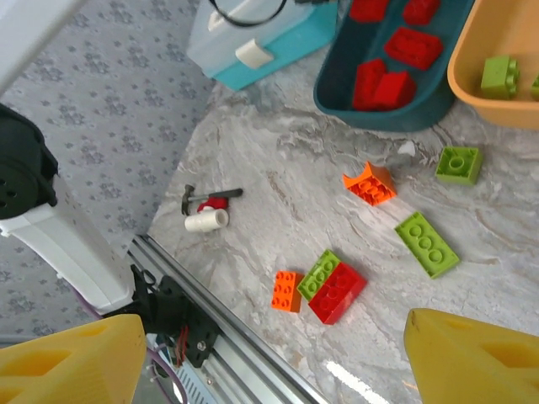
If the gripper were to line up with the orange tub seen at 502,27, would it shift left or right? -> Right.
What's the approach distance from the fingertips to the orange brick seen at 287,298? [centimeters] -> 24.6 centimeters.
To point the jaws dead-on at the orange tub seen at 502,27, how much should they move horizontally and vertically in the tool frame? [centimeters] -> Right: 23.6 centimeters and up: 9.2 centimeters.
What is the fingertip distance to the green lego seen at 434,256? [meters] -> 0.272 meters.
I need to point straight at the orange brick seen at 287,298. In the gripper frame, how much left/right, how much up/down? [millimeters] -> Right: 21 millimeters and down: 207 millimeters.
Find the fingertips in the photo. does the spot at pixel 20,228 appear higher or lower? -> Higher.
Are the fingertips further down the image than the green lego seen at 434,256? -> Yes.
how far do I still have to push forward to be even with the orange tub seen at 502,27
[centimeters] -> 30.6 centimeters.
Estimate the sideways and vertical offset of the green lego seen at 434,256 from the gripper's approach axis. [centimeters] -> Right: 15.8 centimeters and down: 10.9 centimeters.
